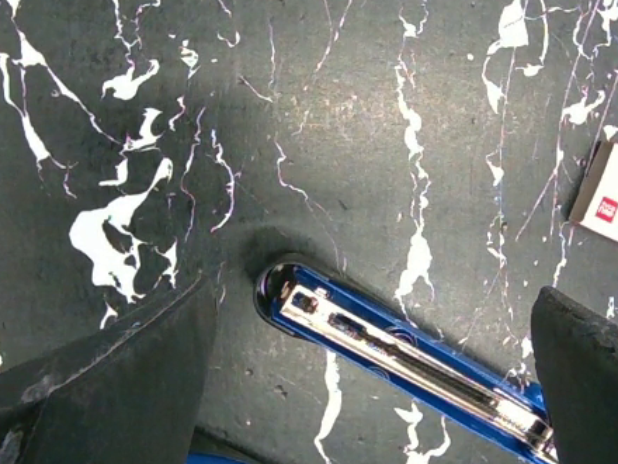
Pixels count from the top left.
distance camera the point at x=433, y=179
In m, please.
~0.257 m
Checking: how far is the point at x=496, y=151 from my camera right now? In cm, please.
~25.7 cm
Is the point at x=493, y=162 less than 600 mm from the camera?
yep
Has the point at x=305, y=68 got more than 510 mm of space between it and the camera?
nope
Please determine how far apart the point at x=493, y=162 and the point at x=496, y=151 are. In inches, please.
~0.2 in
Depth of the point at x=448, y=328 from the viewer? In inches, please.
~10.6 in
